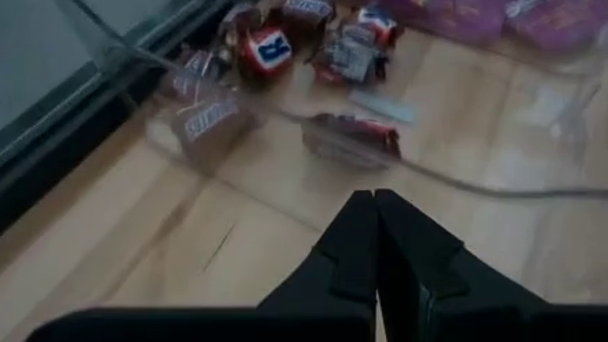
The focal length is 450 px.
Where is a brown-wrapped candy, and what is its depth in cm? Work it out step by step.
Location: (375, 137)
Endpoints: (348, 162), (357, 117)
Apparent size = √((357 − 348)² + (162 − 117)²) = 46 px
Actual size ≈ 2.4 cm
Depth = focal length × actual size / apparent size = 450 × 2.4 / 46 = 23.5 cm
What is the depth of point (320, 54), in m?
0.258
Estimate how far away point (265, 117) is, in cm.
25.3
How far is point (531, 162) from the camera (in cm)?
23.6
